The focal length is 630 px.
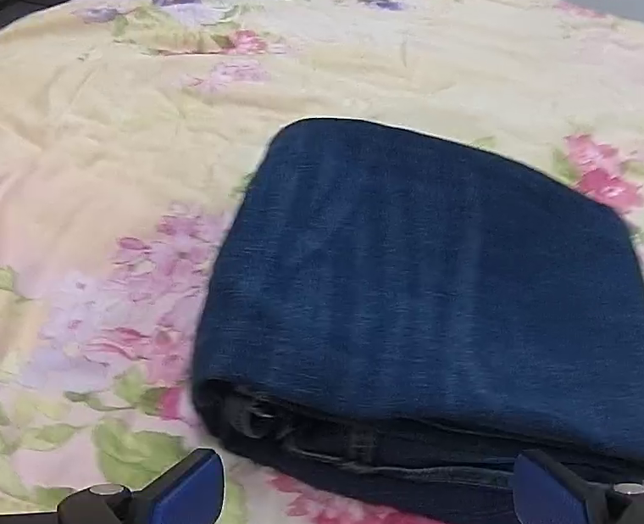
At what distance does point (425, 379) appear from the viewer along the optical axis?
27.9 centimetres

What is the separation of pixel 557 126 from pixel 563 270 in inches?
13.74

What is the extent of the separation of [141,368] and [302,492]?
4.55 inches

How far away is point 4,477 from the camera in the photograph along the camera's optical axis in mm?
261

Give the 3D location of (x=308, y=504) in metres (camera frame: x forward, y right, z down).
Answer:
(0.285, -0.007, 0.115)

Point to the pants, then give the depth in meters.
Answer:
(433, 295), 0.321 meters

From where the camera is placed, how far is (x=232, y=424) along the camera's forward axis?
287 mm

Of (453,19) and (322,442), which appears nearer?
(322,442)

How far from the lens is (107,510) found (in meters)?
0.089

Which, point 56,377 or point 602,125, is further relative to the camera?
point 602,125

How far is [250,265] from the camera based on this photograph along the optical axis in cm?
31.8

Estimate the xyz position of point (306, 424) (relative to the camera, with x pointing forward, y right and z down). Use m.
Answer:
(0.282, -0.008, 0.074)

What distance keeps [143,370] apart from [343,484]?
12.8 centimetres

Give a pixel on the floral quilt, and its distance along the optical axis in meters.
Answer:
(26, 185), 0.450 meters

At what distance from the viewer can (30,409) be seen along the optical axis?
29.7 centimetres

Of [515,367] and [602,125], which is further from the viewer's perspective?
[602,125]

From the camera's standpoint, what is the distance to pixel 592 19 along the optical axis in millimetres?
1029

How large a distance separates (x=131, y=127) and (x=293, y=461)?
0.365m

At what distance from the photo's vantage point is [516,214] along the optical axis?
0.381 meters
